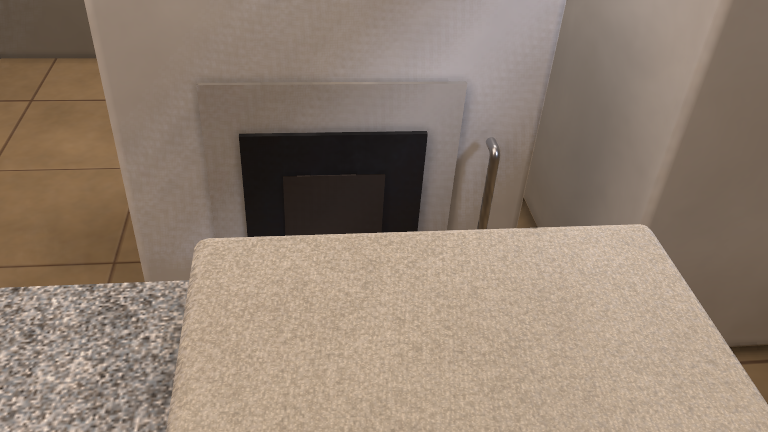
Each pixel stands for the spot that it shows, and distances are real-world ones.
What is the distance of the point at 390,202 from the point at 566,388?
748mm

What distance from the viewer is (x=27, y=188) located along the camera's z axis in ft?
6.769

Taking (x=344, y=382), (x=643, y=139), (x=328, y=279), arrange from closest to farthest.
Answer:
(x=344, y=382) → (x=328, y=279) → (x=643, y=139)

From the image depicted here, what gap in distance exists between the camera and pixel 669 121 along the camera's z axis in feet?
4.247

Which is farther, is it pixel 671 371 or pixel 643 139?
pixel 643 139

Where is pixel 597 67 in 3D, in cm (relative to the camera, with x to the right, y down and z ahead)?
(49.3, -34.3, 159.4)

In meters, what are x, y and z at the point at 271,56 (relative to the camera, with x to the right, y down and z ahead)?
(-0.177, -0.252, 1.089)

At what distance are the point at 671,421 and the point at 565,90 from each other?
4.475 feet

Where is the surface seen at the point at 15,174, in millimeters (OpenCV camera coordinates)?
(-1129, -127, 2116)

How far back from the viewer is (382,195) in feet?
4.116

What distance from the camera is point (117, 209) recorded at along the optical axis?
2.007 metres

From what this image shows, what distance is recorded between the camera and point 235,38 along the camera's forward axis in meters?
1.064

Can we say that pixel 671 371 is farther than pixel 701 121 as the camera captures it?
No

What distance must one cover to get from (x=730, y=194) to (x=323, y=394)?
3.732 feet

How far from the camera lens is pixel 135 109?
111.8 cm

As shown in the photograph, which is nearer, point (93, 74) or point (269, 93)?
point (269, 93)

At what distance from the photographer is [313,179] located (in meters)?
1.215

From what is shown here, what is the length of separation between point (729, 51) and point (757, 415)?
828 mm

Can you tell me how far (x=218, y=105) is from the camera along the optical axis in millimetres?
1122

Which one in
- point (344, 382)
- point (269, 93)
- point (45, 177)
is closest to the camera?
point (344, 382)

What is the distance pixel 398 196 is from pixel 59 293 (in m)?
0.691

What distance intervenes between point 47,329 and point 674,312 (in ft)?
1.893

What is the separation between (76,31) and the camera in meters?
2.693
